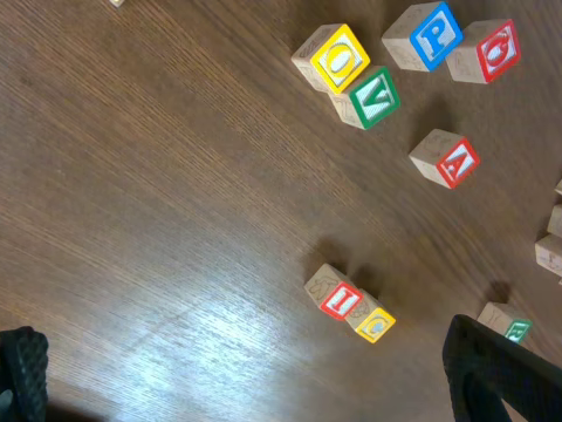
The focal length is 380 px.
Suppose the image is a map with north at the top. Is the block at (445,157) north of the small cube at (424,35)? no
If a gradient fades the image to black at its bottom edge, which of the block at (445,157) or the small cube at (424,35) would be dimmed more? the block
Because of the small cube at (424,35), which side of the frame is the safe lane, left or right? left
